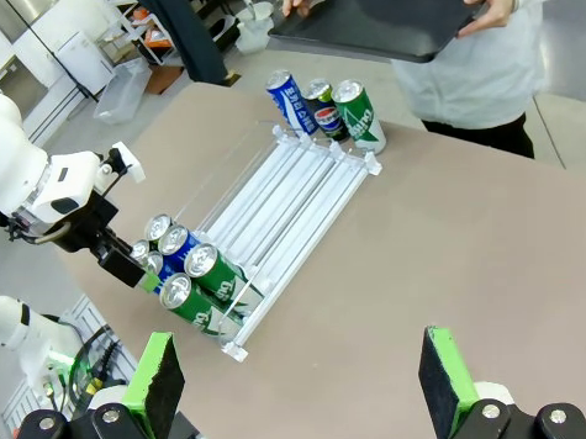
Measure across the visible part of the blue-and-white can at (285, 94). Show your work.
Physical size ≈ 13.3 cm
Opposite edges: (274, 73), (307, 134)
Size in the image = sqrt((307 - 274)^2 + (134 - 73)^2) = 69 px
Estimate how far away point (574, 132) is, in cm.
162.7
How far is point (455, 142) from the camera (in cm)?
69.4
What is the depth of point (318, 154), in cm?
80.0
